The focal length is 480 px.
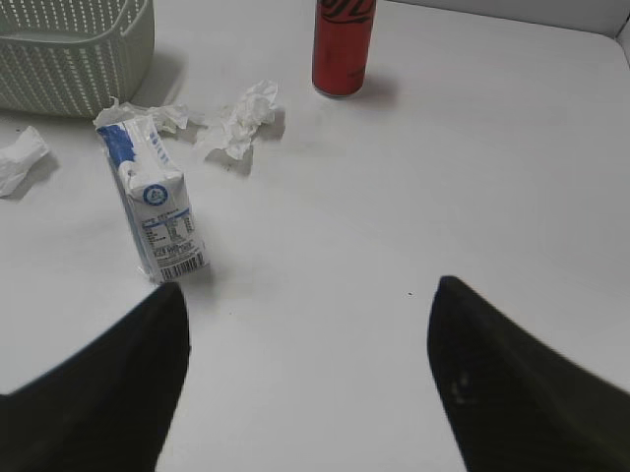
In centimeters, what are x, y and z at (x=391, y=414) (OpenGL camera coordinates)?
(4.8, -12.7, -31.2)

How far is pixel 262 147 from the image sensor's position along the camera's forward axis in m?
0.458

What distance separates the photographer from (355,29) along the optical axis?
0.454 meters

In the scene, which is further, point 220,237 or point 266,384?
point 220,237

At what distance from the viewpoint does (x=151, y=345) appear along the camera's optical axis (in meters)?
0.095

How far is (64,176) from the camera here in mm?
423

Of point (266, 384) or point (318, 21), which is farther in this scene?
point (318, 21)

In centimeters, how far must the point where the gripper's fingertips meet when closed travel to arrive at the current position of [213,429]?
21.9

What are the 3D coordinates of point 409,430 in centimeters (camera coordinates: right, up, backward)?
(5.9, -13.4, -30.7)

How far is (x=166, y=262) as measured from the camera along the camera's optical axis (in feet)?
1.120

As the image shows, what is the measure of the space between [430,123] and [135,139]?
0.981ft

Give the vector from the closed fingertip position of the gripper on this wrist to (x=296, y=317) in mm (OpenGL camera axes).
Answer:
(-14, -47, -230)

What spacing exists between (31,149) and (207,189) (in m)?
0.146

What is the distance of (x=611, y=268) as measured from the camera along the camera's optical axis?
0.393 meters

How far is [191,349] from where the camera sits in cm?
33.3

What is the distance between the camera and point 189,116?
1.576 feet

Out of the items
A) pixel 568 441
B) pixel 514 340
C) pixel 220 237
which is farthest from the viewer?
pixel 220 237

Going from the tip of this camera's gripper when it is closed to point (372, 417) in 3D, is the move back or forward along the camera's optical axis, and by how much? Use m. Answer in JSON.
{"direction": "forward", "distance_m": 0.189}

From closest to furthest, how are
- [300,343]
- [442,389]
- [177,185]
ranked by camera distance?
[442,389] < [177,185] < [300,343]

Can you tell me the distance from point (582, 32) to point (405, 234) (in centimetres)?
42.1

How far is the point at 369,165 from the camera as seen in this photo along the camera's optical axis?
451 millimetres

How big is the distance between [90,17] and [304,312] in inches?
16.56

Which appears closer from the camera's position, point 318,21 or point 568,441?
point 568,441

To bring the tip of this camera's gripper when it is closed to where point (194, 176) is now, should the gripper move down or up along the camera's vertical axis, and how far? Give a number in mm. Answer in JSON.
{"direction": "up", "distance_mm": 63}

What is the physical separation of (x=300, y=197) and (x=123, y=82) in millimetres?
194

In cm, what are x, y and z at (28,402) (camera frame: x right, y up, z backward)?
(-4.2, -2.7, -7.1)

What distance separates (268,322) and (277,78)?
0.946 feet
